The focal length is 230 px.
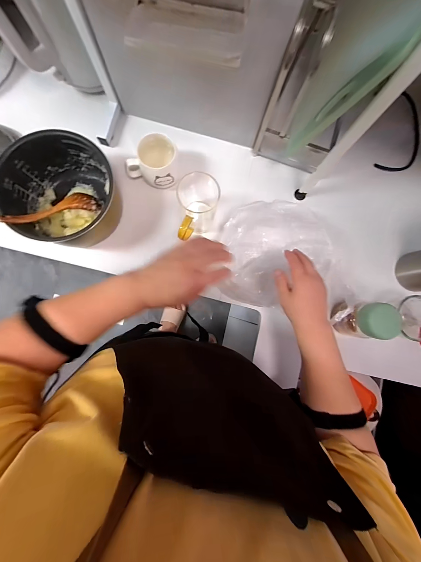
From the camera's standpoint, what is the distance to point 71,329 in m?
0.280

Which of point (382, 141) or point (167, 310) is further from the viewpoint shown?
point (167, 310)

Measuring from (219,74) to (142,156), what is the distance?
20.2 cm

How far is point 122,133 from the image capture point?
0.556 m

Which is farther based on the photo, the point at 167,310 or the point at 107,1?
the point at 167,310

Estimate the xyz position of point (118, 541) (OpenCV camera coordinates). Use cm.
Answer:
(-4.8, 13.5, 11.9)

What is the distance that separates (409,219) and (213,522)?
0.687 m

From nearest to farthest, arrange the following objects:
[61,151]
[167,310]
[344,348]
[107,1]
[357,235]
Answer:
[107,1] < [61,151] < [357,235] < [344,348] < [167,310]

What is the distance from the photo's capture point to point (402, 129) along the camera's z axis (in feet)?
2.294

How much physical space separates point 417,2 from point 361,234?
0.367 m

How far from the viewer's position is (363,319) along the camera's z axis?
43.2 cm

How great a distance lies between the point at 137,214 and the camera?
531 millimetres

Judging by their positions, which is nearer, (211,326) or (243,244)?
(243,244)

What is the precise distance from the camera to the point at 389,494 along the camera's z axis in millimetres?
267

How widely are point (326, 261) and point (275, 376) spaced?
281 mm

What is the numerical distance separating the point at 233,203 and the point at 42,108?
22.18 inches

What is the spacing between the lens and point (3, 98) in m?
0.566

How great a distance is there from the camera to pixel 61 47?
18.52 inches

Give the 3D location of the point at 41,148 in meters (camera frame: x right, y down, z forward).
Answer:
(-0.328, -0.258, 0.461)

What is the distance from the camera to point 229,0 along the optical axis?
0.303 m

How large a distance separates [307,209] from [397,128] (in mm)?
532

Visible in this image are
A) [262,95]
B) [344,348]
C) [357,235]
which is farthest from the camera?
[344,348]

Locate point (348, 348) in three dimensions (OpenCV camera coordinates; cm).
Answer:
(42.4, 20.8, 70.2)
